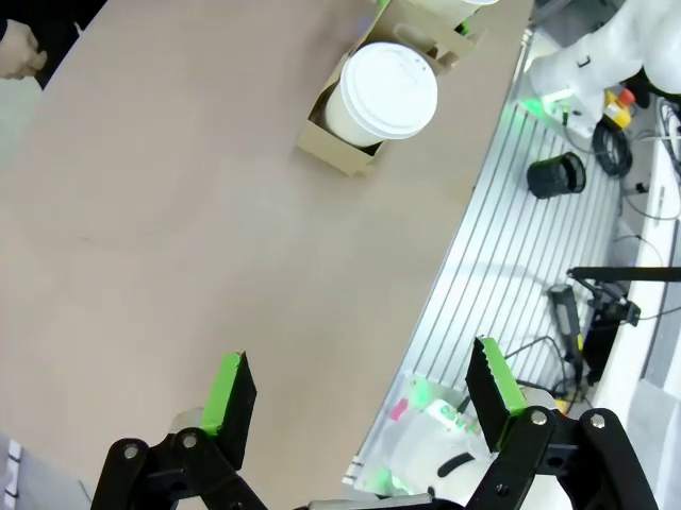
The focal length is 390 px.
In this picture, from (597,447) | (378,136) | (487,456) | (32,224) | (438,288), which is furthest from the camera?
(438,288)

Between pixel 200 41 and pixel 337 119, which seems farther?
pixel 200 41

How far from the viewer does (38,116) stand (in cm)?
38.2

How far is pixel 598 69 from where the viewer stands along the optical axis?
58.2 cm

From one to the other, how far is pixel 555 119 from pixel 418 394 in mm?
662

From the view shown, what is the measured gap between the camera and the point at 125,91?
0.415 m

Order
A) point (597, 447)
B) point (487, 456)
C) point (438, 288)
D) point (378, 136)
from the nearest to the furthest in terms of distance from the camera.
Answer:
1. point (597, 447)
2. point (378, 136)
3. point (487, 456)
4. point (438, 288)

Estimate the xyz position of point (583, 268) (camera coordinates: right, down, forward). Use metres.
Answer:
(0.438, 0.014, 0.600)

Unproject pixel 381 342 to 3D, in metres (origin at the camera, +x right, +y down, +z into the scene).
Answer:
(0.054, 0.107, 0.496)

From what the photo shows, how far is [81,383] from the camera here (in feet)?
1.313

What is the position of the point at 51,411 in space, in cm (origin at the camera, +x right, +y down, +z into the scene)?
(-38.8, 20.3, 38.6)

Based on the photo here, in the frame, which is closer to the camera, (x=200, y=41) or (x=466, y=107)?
(x=200, y=41)

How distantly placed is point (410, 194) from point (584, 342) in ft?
2.019

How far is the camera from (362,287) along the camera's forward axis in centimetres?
49.0

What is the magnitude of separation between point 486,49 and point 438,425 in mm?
636

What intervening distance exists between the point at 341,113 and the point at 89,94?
1.142ft

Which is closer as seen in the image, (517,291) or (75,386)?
(75,386)

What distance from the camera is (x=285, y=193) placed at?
0.467 metres

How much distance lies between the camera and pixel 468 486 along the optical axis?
43.2 cm

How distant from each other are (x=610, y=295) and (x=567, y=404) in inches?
10.42

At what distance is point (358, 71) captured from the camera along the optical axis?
11.92 inches

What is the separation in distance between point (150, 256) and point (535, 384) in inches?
30.10

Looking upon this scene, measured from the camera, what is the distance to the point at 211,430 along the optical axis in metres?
0.096
